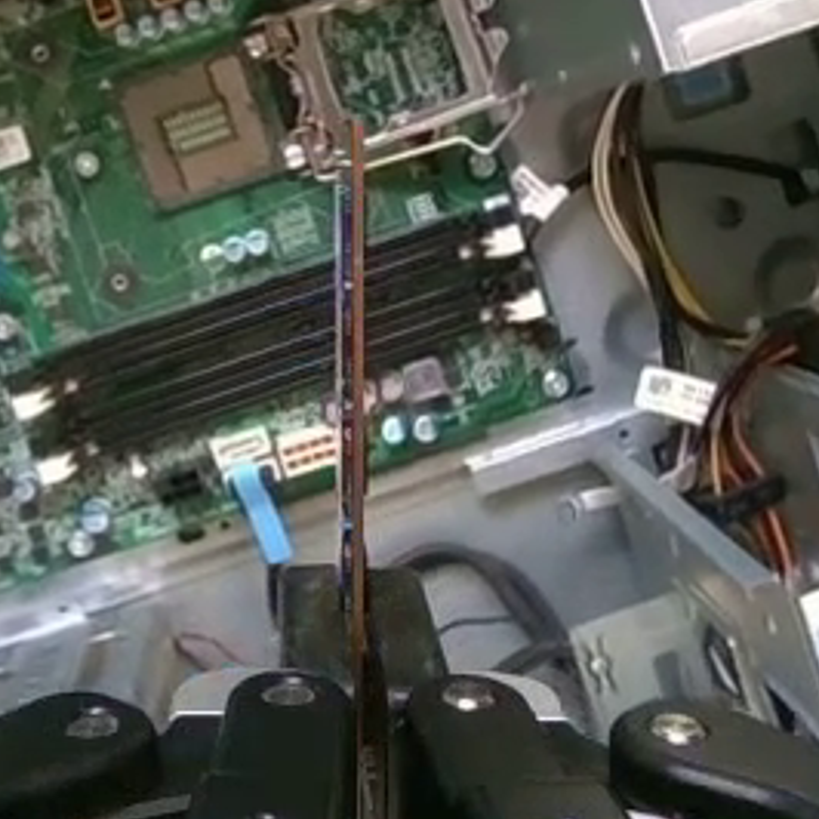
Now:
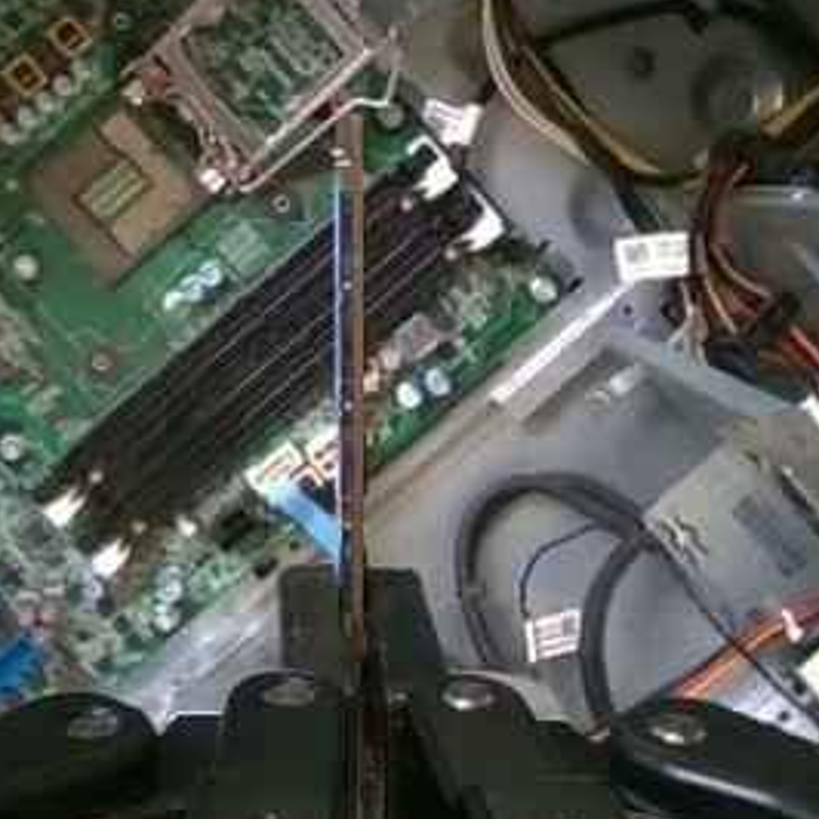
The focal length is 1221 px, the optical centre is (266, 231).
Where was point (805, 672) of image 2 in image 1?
out of view
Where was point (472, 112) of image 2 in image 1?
[558, 193]
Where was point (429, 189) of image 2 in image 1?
[493, 247]
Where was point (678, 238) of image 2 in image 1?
[705, 387]
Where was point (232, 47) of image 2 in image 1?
[363, 41]
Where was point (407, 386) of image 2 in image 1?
[395, 421]
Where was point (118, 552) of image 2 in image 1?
[64, 466]
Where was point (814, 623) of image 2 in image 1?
hidden
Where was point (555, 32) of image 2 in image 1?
[665, 152]
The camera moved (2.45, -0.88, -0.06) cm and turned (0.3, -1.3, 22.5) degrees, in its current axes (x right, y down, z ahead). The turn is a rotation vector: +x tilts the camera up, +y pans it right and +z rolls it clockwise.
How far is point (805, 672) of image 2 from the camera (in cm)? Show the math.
Same point in image 1: out of view, so can't triangulate
Depth ≈ 23.8 cm
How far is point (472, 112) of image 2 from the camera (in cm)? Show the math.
Same point in image 1: (558, 193)
Lens distortion: small
Without the rotation = (558, 193) rotated by (-0.3, 1.3, -22.5) degrees = (551, 84)
Parallax in x = 551 − 472 = 79 px
Pixels from centre = 551 − 266 = 285 px
Depth = (focal length × move right − pixels from centre × move ahead) / parallax = (1221 × 2.45 − 285 × (-0.06)) / 79 = (2991.45 − (-17.1)) / 79 = 3008.55 / 79 = 38.1 cm
